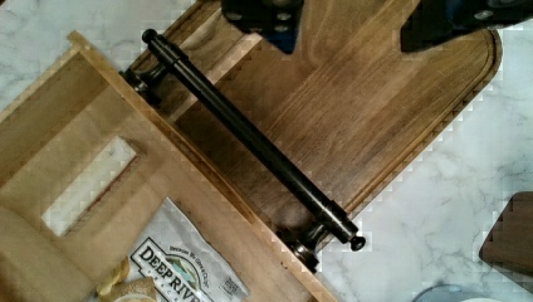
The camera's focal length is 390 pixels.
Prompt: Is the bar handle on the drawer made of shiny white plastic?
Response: No, the bar handle is black.

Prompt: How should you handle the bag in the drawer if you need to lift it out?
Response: Pinch it gently by an edge so the contents don't get crushed.

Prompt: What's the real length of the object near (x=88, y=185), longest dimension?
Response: about 113 mm

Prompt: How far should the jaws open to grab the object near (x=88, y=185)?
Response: about 29 mm

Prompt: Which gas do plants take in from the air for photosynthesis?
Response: Carbon dioxide

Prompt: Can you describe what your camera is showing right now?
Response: I'm looking down at an open wooden drawer with a long black bar handle, holding a chip bag and a pale block, with a wooden board and a marble-patterned surface beyond it.

